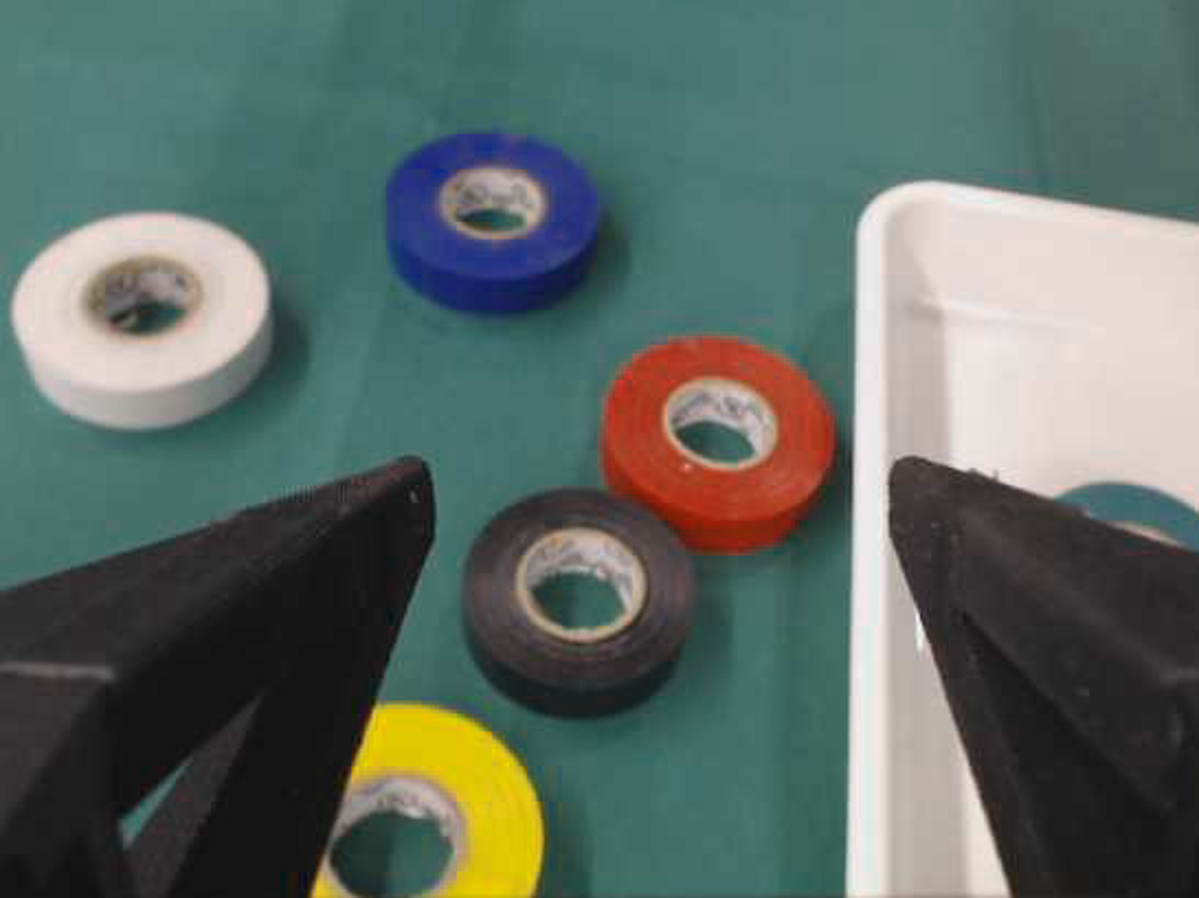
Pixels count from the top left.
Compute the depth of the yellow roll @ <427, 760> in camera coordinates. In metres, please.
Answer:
About 0.356 metres from the camera.
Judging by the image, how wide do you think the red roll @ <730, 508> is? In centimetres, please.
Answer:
Roughly 7.3 centimetres.
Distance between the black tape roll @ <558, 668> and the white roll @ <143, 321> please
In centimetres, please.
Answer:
Just about 18.5 centimetres.
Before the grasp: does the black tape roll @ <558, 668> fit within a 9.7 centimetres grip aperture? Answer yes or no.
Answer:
Yes
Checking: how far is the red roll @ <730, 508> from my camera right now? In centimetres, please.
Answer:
That's 41.9 centimetres.
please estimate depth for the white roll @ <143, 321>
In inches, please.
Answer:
17.8 inches from the camera.
